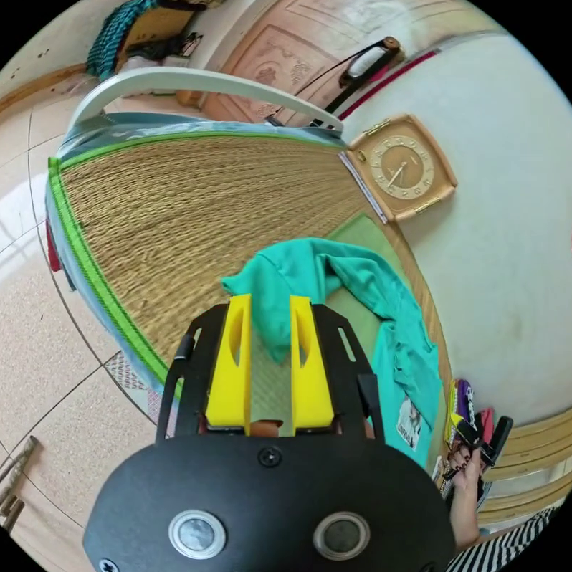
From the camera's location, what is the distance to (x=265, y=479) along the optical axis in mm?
36

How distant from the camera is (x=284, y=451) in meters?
0.044

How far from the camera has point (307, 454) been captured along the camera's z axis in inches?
1.71

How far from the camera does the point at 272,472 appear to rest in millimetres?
38

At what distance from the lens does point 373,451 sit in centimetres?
4.4
